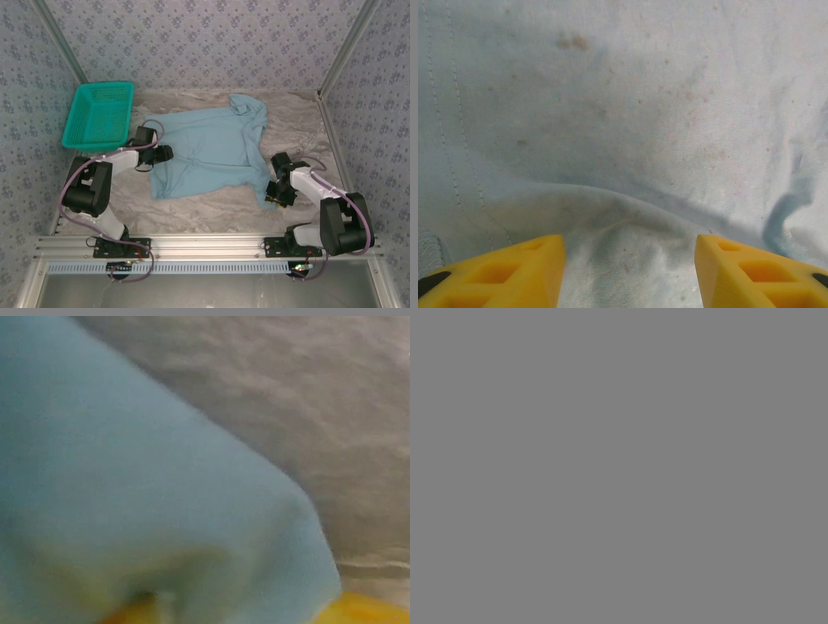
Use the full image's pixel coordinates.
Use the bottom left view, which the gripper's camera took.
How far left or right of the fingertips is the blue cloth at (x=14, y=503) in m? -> About 0.032 m left, I think.
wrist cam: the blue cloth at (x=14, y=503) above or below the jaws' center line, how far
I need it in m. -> A correction of 0.032 m up.
